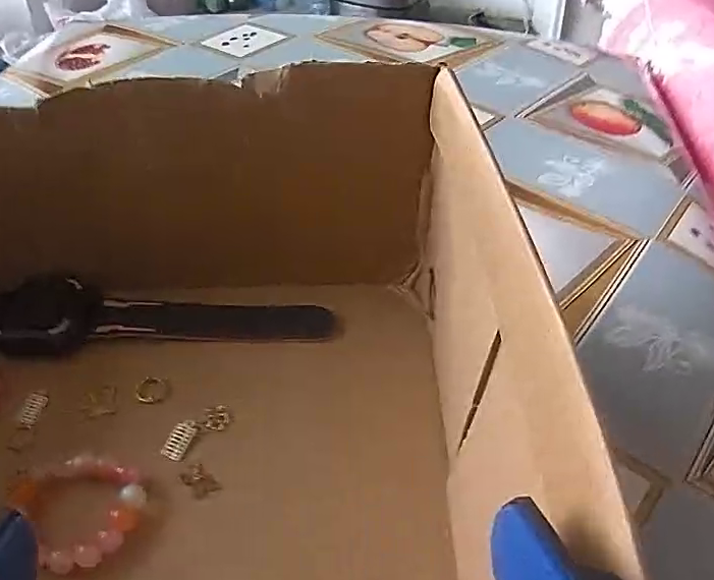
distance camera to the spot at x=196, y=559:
195 mm
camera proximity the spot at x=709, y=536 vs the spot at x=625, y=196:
the spot at x=709, y=536
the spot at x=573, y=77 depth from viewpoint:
489 mm
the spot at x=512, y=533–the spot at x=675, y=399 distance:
178 mm
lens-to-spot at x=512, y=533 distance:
105 mm
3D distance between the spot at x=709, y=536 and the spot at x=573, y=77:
401 mm
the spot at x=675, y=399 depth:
244 mm
